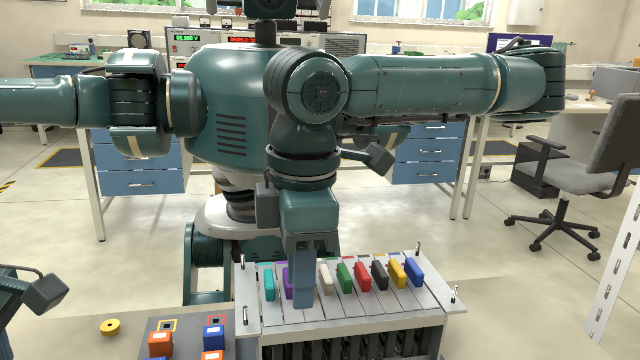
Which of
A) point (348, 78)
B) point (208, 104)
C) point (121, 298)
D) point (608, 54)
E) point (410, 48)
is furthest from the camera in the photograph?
point (608, 54)

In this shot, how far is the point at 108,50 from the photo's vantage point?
14.105 feet

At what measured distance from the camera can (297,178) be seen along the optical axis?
0.353m

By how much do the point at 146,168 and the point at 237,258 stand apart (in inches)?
59.65

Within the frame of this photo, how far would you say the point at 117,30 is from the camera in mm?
4246

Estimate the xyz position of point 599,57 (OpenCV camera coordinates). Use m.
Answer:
(3.782, -1.658, 5.507)

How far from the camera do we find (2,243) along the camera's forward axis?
2285 mm

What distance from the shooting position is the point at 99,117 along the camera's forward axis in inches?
24.66

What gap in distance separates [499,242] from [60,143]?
13.003 feet

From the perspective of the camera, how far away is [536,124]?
219.05 inches

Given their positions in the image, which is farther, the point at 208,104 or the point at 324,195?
the point at 208,104

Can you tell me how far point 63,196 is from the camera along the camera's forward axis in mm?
2870

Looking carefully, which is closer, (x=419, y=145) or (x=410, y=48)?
(x=419, y=145)

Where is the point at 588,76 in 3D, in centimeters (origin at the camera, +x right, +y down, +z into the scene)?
(220.9, -85.2, 334.8)

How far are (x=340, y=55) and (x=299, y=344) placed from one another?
91.10 inches

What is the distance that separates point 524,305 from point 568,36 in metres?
5.782

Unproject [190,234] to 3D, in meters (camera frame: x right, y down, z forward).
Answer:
(-0.294, 0.124, 0.923)

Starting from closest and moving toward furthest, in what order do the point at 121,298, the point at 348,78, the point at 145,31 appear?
the point at 348,78 < the point at 121,298 < the point at 145,31

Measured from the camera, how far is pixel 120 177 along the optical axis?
2223mm

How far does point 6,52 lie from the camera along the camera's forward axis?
412.3 cm

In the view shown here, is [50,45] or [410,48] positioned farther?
[410,48]

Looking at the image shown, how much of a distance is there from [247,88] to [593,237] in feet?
9.092

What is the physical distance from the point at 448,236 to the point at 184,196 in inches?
72.97
